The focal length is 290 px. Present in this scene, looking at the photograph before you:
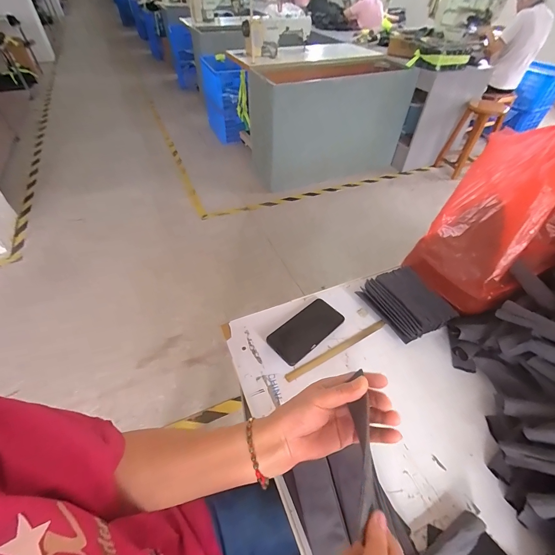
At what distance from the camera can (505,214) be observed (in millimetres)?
559

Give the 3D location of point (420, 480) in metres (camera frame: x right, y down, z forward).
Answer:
(0.219, 0.311, 0.449)

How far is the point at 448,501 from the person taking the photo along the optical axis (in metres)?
0.432

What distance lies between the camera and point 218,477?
323mm

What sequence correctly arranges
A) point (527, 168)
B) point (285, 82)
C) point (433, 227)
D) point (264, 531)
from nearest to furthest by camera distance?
point (264, 531) < point (527, 168) < point (433, 227) < point (285, 82)

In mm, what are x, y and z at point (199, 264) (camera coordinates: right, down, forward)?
(-558, -90, 2104)

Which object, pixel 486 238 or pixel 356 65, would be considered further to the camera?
pixel 356 65

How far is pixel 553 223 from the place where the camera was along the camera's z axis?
0.599 metres

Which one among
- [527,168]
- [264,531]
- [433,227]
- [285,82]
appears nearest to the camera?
[264,531]

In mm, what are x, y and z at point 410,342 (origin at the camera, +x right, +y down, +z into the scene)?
(272, 133, 602)

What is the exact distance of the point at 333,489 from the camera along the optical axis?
401 millimetres

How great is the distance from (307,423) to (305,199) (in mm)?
2115

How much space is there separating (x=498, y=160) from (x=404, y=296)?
1.010ft

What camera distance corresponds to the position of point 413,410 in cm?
52.0

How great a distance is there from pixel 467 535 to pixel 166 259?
2.163 m

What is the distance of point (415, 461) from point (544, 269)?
477mm

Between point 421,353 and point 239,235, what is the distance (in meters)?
1.766

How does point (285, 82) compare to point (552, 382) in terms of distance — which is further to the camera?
point (285, 82)

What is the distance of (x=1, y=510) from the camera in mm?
188

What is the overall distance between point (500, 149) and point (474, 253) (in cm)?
19.2

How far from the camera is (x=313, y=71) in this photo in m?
2.046

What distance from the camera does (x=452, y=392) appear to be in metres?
0.542

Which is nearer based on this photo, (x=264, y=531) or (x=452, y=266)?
(x=264, y=531)
